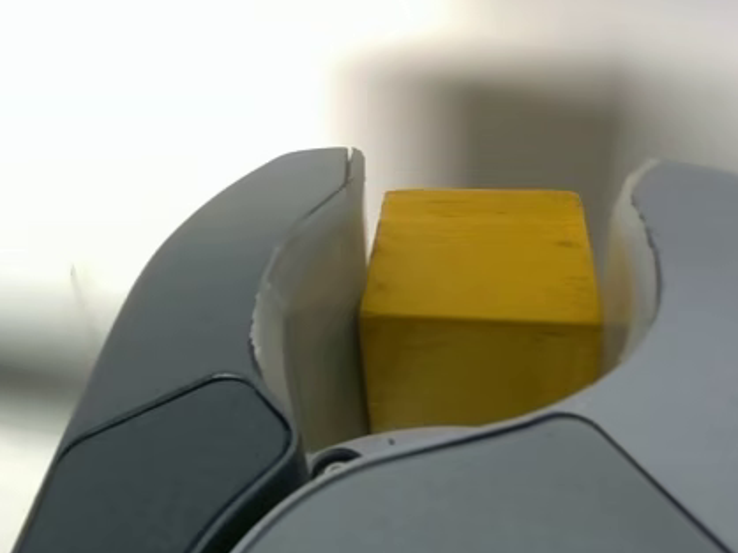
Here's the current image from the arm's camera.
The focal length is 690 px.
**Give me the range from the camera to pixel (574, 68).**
The depth is 19.5 centimeters.

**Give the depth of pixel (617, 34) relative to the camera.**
About 18.7 centimeters.

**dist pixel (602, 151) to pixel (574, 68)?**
Roughly 3.0 centimeters.

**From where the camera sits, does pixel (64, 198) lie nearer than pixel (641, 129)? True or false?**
False.

